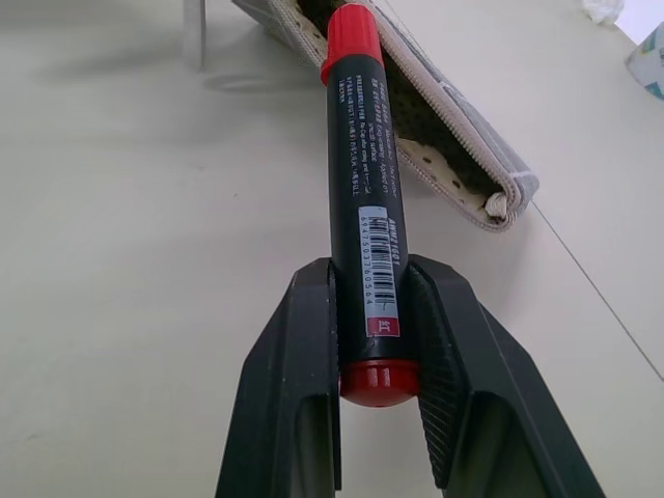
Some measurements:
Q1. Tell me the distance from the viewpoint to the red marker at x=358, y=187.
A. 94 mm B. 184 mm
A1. A

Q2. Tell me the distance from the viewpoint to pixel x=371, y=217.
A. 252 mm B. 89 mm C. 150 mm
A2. B

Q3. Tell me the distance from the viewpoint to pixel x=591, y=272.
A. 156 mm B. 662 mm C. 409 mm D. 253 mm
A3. D

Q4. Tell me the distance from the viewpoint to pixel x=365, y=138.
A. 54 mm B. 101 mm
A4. B

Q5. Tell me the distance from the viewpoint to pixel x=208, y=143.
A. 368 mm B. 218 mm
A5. B

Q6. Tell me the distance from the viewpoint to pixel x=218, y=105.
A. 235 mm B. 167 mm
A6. A

